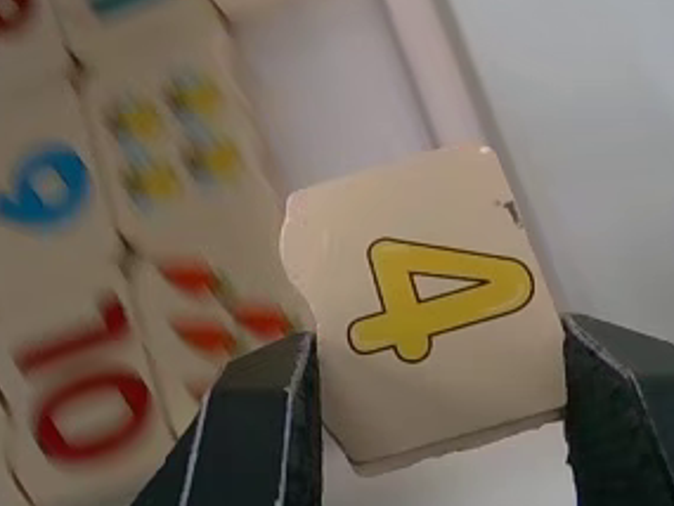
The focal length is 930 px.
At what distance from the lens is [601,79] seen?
152mm

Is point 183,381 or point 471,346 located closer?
point 471,346

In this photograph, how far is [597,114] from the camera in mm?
151

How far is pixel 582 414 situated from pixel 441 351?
0.016 metres

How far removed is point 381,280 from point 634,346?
2.8 cm

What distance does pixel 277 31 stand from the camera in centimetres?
16.1

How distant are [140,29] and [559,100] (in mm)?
74

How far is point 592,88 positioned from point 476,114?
19mm

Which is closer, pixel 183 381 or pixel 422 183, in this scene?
pixel 422 183

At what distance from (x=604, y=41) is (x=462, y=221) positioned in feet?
0.216

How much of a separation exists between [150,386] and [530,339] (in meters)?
0.076

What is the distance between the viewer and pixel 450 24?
15.8 centimetres

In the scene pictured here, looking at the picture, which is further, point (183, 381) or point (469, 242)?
point (183, 381)

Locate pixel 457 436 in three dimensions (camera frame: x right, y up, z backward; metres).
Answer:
(0.013, -0.019, -0.097)

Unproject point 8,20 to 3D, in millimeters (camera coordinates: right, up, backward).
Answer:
(-60, 42, -169)

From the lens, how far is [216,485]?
69 millimetres

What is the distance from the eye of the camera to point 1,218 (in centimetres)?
16.2

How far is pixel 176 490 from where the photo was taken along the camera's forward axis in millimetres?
69

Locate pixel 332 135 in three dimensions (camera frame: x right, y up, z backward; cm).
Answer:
(-0.1, 2.0, -15.7)

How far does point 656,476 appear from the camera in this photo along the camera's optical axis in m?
0.068

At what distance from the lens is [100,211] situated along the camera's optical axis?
0.522ft
